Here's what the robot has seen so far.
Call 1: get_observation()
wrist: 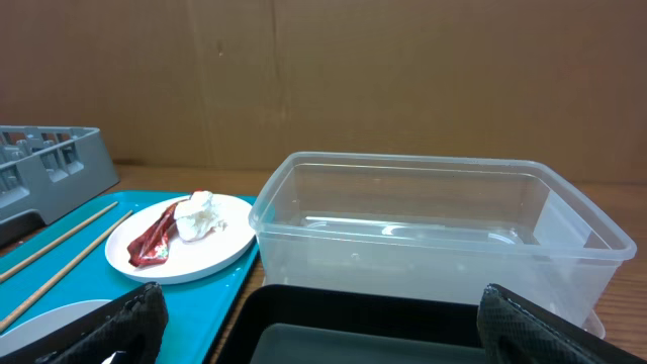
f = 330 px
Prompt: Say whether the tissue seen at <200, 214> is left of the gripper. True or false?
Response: true

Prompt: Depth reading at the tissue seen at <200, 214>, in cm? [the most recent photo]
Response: 42.4

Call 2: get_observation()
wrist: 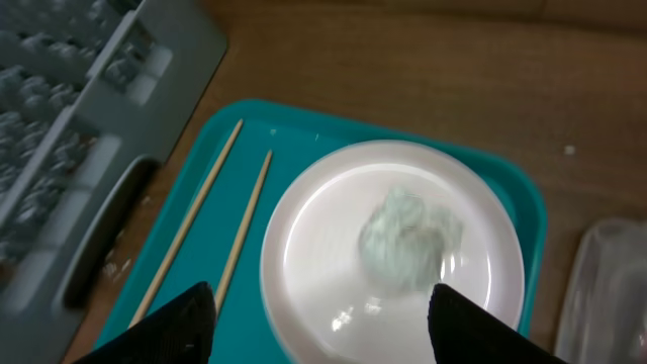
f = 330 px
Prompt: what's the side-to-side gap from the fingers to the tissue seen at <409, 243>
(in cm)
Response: 6.7 right

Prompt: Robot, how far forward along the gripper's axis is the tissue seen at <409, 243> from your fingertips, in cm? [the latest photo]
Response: 13.7

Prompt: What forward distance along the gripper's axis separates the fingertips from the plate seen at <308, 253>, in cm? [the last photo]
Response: 14.4

